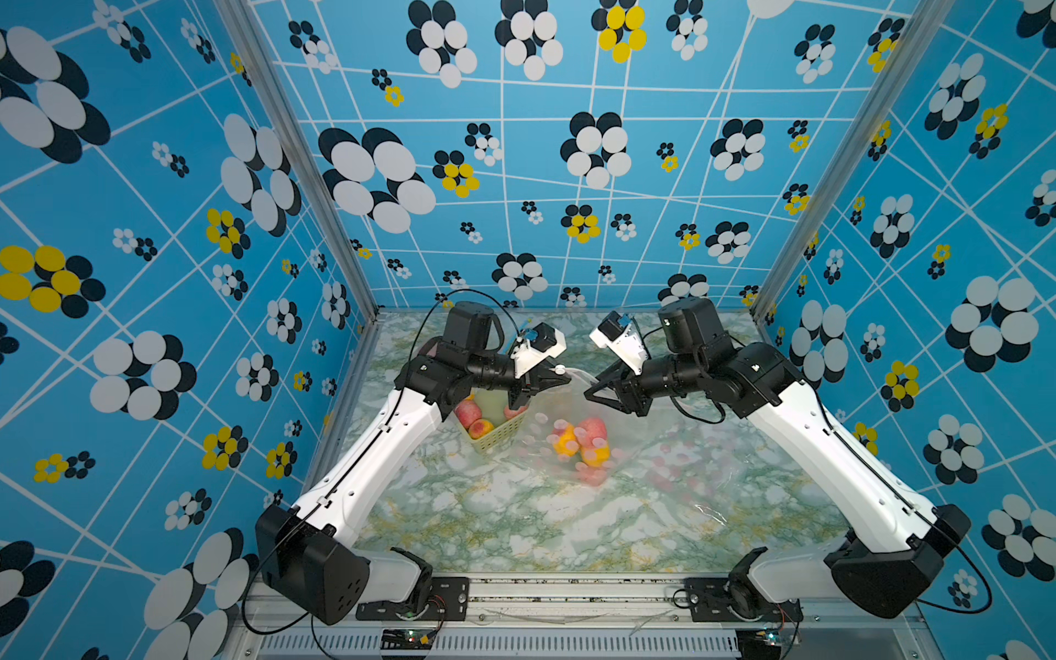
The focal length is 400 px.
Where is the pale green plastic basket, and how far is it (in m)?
(493, 404), 1.002 m
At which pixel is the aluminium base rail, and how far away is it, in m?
(510, 618), 0.739 m
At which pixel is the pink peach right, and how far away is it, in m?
(593, 427), 0.779 m
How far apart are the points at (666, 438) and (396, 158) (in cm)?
89.9
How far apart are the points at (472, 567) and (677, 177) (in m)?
0.96
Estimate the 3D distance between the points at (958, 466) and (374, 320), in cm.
136.1
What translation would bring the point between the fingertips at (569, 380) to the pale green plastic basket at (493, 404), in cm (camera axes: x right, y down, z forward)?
-16.4, 8.6, 32.4
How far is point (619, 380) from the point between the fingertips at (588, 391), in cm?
9.1
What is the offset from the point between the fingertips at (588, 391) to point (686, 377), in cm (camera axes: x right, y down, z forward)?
11.7, -3.1, -11.8
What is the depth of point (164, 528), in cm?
59.9
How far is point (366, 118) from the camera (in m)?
0.85
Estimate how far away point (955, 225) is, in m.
0.68
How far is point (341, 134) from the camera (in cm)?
87.0
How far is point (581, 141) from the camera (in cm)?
89.3
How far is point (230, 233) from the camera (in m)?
0.71
